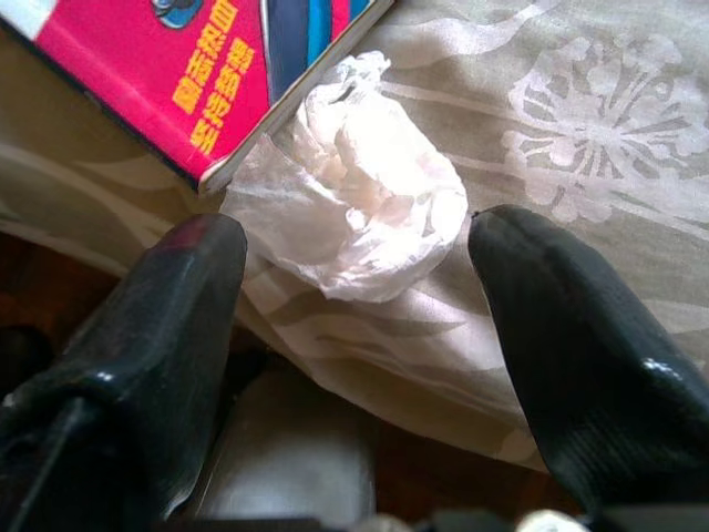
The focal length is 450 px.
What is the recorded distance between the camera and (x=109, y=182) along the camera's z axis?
0.121 meters

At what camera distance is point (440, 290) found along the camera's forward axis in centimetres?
13.0

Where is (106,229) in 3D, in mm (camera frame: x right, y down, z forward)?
(-76, -10, 139)

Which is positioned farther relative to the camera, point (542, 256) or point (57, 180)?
point (57, 180)

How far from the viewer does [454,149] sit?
4.80 inches

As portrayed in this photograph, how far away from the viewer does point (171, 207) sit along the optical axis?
0.125 metres

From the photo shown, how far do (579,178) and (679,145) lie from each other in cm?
3.0

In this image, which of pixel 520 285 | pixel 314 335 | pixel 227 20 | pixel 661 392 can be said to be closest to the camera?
pixel 661 392

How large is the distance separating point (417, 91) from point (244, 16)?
0.048 metres

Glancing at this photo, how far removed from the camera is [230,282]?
0.281 ft

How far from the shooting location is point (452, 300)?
0.131m

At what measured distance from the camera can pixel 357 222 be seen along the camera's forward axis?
11.0 centimetres

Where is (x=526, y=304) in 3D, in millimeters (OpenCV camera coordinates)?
(30, 7, 77)

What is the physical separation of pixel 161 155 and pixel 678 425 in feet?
0.365

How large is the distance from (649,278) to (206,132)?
0.414 feet

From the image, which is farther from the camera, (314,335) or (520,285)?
(314,335)

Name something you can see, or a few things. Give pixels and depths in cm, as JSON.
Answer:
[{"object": "crumpled white tissue", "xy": [355, 211], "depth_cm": 11.1}]

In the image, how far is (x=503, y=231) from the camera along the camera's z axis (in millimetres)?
91
